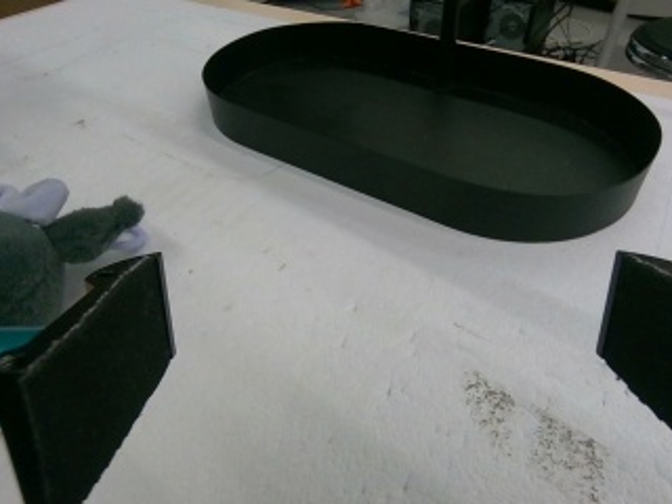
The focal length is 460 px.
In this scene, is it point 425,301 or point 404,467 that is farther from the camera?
point 425,301

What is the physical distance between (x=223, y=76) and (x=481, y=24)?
1438 mm

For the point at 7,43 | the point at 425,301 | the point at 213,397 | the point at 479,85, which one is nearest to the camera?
the point at 213,397

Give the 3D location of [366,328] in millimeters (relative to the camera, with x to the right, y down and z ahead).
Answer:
(13, 32, 190)

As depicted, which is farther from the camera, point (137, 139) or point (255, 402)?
point (137, 139)

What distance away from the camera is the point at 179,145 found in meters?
0.302

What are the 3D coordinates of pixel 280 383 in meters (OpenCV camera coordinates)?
(-0.021, 0.050, 0.173)

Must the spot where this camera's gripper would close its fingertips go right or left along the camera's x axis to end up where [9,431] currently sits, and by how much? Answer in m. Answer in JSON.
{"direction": "left", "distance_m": 0.048}

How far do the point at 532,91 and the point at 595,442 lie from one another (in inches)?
9.55

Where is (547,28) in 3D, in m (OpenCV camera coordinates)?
(0.755, -0.800, 1.621)

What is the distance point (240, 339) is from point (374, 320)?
5.6cm

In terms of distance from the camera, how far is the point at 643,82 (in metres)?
0.355

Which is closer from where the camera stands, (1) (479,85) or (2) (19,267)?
(2) (19,267)

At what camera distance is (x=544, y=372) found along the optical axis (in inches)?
6.76

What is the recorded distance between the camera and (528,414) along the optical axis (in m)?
0.160

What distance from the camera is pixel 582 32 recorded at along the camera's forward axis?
72.58 inches

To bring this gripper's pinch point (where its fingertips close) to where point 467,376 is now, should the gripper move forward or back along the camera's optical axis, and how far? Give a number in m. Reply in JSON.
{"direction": "forward", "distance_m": 0.060}

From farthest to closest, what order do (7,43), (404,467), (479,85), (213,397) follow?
(7,43) → (479,85) → (213,397) → (404,467)

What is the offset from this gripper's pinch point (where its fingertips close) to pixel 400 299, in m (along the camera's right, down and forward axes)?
(0.019, 0.014, 0.088)

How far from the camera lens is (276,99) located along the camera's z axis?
34.3cm

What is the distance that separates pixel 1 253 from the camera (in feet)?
0.536

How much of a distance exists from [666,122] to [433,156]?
0.537ft

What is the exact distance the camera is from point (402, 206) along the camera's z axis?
0.800ft

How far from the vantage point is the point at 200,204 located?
0.255m

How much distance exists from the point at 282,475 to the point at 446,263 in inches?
4.61

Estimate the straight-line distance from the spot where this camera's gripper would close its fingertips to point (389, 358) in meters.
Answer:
0.077

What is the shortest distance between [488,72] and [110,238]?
273 millimetres
